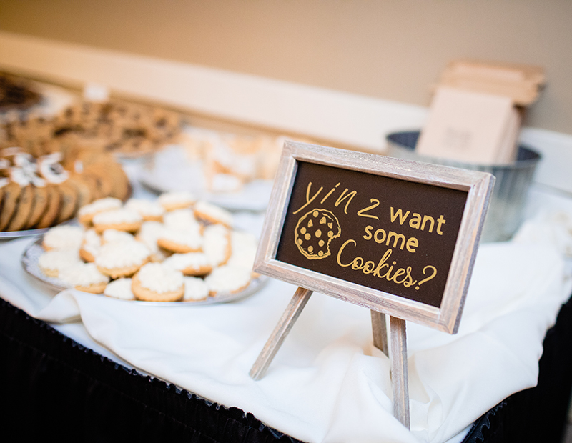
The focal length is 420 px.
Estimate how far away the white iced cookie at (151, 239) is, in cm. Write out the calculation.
Edges: (146, 221), (158, 262)
True span ≈ 9.9 cm
Span in pixels = √((158 − 146)² + (262 − 221)²) = 43 px
Depth = focal length × true span ÷ span in pixels = 420 × 9.9 ÷ 43 = 96.7 cm
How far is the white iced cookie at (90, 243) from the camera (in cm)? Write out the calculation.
Edges: (95, 230), (85, 261)
True span ≈ 7.0 cm
Span in pixels = √((95 − 85)² + (261 − 230)²) = 33 px
Depth = focal length × true span ÷ span in pixels = 420 × 7.0 ÷ 33 = 89.1 cm
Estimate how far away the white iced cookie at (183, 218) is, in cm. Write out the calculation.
Edges: (163, 218), (199, 223)
True span ≈ 9.2 cm
Span in pixels = √((199 − 163)² + (223 − 218)²) = 36 px
Depth = focal length × true span ÷ span in pixels = 420 × 9.2 ÷ 36 = 107.3 cm
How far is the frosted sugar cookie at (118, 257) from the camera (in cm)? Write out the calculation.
Edges: (95, 264), (149, 252)
True span ≈ 11.2 cm
Span in pixels = √((149 − 95)² + (264 − 252)²) = 55 px
Depth = focal length × true span ÷ span in pixels = 420 × 11.2 ÷ 55 = 85.5 cm
